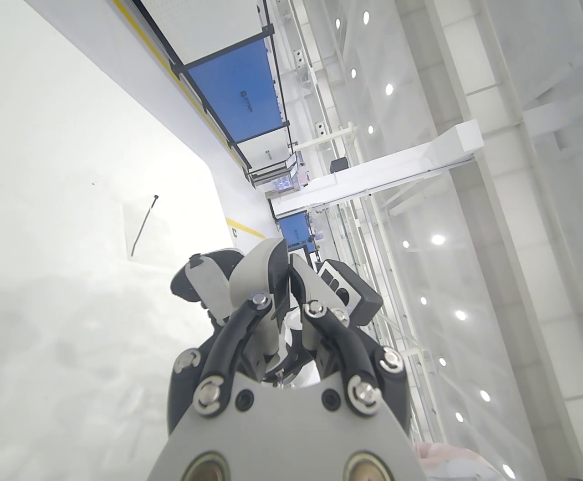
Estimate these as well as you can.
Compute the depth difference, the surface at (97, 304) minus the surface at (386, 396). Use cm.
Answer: ~16.5 cm
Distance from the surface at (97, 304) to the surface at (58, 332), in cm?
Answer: ~4.1 cm
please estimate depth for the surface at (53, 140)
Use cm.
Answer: ~22.8 cm
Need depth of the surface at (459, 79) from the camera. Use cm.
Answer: ~251.6 cm
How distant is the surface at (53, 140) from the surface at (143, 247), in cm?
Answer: ~15.2 cm
